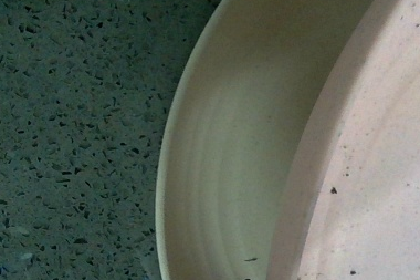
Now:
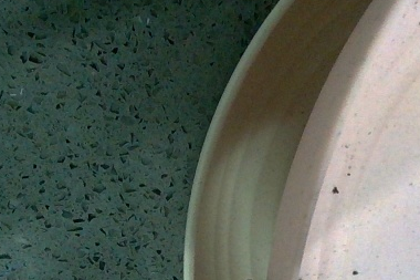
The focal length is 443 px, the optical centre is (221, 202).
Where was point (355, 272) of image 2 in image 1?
moved
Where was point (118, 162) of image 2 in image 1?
[102, 122]
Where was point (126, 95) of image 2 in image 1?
[109, 64]
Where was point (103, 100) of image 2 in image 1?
[89, 67]
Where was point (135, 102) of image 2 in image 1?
[117, 70]
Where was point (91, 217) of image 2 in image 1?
[77, 170]
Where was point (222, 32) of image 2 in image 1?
[194, 13]
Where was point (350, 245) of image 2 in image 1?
moved
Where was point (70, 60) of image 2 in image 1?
[61, 31]
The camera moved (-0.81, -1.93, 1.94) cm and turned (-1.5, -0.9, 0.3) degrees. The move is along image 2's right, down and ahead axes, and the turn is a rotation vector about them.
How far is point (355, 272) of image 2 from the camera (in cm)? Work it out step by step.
Same point in image 1: it moved, so can't triangulate
Depth ≈ 11.5 cm
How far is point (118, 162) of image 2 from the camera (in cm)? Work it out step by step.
Same point in image 1: (102, 122)
Lens distortion: small
Without the rotation = (102, 122) rotated by (1.5, 0.9, -0.3) degrees = (108, 111)
Parallax in y = 111 − 162 = -51 px
Pixels from centre = 111 − 202 = -91 px
Depth = (focal length × move down − pixels from centre × move ahead) ÷ parallax = (443 × (-1.93) − (-91) × 1.94) ÷ (-51) = (-854.99 − (-176.54)) ÷ (-51) = -678.45 ÷ (-51) = 13.3 cm
